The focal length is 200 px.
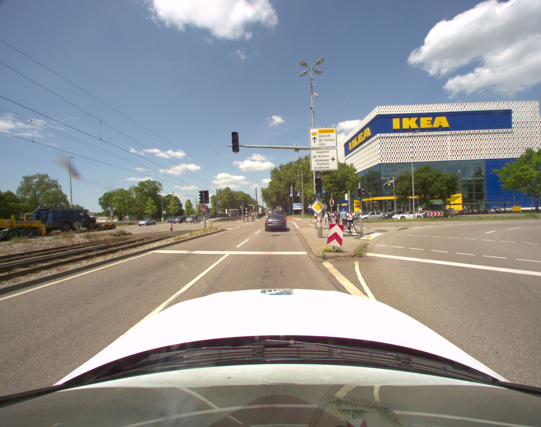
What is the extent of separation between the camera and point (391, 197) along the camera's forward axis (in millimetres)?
60315

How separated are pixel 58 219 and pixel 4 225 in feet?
16.3

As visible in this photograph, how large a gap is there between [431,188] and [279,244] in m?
45.5

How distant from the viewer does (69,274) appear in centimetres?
515

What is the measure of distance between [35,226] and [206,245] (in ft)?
83.2

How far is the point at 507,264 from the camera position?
5.89 metres

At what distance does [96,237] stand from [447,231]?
2732 centimetres

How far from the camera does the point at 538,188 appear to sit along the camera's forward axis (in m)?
43.1

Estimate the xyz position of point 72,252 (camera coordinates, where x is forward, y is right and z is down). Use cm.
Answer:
(965, -960, 190)

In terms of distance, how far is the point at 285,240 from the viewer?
1139 cm

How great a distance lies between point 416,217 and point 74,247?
3597 cm

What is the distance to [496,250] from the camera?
26.3ft

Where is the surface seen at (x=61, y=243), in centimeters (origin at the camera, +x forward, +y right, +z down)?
(1279, -1344, 195)

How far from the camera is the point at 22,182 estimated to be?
2080 inches

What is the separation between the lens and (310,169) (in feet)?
37.4

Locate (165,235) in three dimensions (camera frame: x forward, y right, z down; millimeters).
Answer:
(16306, -8790, 1813)

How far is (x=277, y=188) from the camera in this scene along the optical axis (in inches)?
2837

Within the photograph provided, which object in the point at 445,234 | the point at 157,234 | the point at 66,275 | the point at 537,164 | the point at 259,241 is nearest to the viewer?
the point at 66,275

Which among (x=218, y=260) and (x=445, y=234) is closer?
(x=218, y=260)

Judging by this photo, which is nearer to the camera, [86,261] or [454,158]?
[86,261]

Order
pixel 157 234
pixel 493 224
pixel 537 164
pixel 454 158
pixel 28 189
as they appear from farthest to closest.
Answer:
pixel 454 158, pixel 28 189, pixel 537 164, pixel 493 224, pixel 157 234

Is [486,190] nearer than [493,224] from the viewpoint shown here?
No

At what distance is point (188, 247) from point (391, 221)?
27.3 meters
